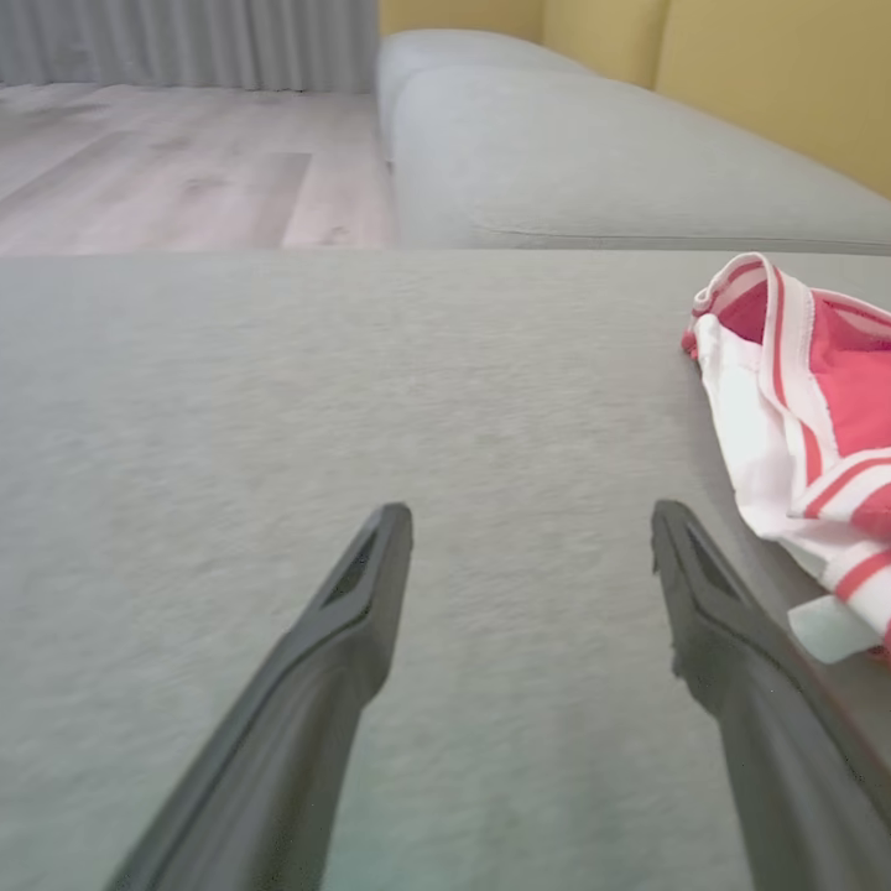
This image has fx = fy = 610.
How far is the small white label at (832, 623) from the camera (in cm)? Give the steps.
Real size ≈ 1.5 cm
Edges: (822, 598), (846, 658)
Size in the image = √((846 − 822)² + (658 − 598)²) = 65 px
Distance = focal length × real size / size in the image = 610 × 1.5 / 65 = 14.1 cm
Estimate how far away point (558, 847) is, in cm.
11.5
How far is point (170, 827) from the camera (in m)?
0.056
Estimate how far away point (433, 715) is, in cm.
13.0
